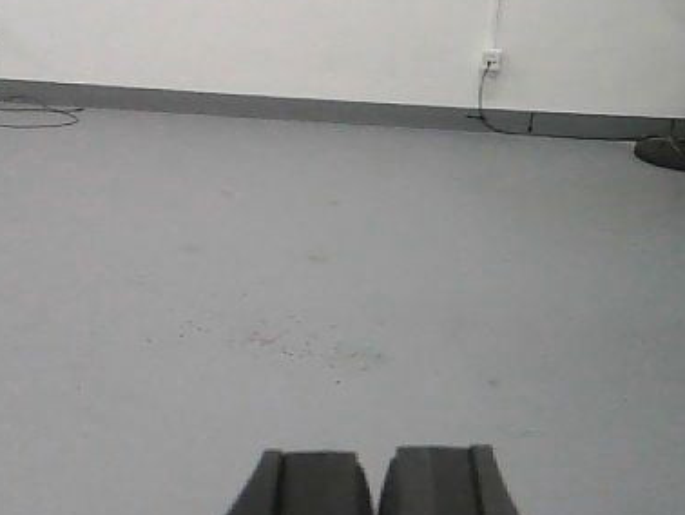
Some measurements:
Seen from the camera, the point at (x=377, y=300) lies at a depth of 224.3 centimeters.
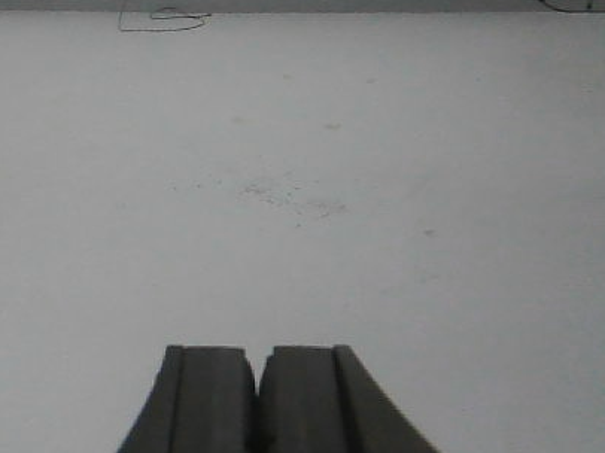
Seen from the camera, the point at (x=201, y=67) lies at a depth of 313.6 centimeters.
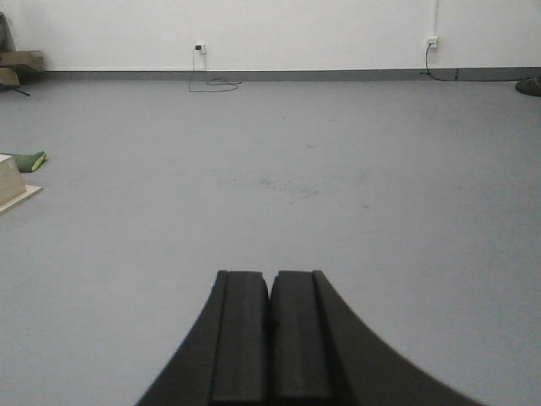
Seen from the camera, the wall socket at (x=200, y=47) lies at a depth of 399.0 centimeters.
